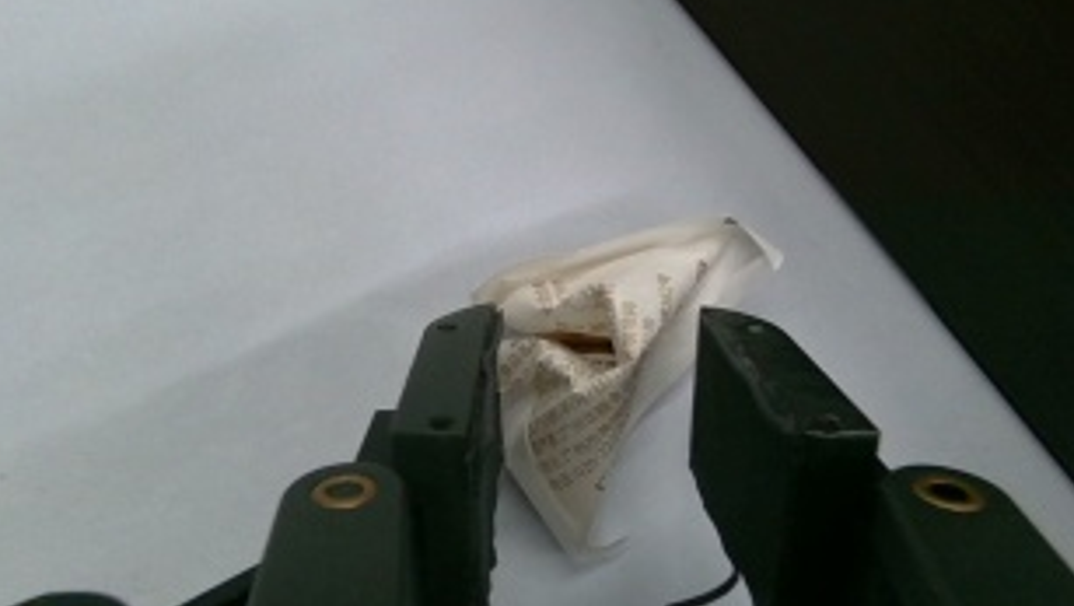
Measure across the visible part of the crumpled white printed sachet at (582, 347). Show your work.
Real size ≈ 2.9 cm
Edges: (481, 289), (663, 394)
Size in the image = √((663 − 481)² + (394 − 289)²) = 210 px
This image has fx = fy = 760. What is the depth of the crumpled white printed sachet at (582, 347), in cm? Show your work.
Depth = focal length × real size ÷ size in the image = 760 × 2.9 ÷ 210 = 10.5 cm
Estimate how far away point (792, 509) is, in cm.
7.0
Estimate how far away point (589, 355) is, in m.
0.100
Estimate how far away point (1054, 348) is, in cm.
11.8
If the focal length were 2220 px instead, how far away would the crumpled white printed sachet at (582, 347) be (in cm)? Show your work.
Depth = focal length × real size ÷ size in the image = 2220 × 2.9 ÷ 210 = 30.7 cm
